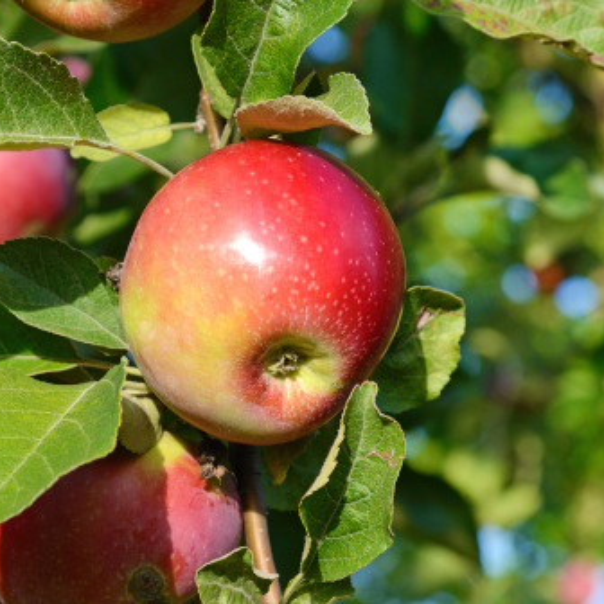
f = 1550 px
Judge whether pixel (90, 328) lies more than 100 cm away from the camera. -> No.
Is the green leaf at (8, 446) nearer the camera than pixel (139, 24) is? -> Yes.
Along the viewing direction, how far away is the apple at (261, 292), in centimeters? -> 39.9 cm.
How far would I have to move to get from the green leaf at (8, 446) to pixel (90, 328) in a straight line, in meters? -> 0.061 m.
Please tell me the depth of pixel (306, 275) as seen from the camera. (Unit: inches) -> 15.8 in.
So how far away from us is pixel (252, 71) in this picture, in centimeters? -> 43.3 cm.
